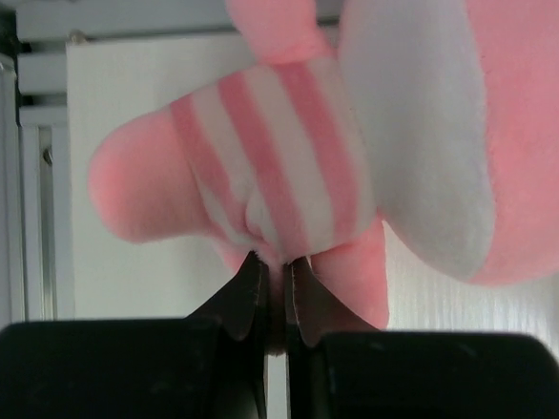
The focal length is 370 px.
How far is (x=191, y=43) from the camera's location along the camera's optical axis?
17.3cm

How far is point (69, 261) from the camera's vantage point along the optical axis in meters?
0.198

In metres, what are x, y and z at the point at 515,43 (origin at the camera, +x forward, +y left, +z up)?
(0.087, -0.056, 0.039)

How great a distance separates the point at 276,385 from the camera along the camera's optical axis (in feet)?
0.581

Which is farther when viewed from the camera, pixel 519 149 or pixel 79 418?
pixel 519 149

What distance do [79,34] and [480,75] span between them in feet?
0.641

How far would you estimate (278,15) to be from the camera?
0.114 m

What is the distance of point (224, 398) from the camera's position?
0.148 ft

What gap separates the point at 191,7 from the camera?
0.179 m

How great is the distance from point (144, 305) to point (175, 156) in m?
0.094

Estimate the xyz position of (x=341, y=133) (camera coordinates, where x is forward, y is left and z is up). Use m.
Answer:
(0.116, -0.019, 0.024)

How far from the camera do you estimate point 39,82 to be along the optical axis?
203mm

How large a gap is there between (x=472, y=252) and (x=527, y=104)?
0.137 feet

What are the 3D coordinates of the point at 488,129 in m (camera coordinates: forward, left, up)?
(0.091, -0.051, 0.020)

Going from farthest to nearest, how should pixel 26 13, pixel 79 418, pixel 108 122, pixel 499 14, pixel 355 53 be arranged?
pixel 26 13 → pixel 108 122 → pixel 355 53 → pixel 499 14 → pixel 79 418

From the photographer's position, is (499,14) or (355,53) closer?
(499,14)

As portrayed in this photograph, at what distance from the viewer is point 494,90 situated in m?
0.089

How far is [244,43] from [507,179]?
0.416 feet

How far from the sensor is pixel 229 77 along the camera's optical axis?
123 millimetres

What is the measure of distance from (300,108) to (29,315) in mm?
208

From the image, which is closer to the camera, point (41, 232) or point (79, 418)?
point (79, 418)

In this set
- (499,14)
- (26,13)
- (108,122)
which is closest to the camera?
(499,14)

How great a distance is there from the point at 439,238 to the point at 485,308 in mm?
74
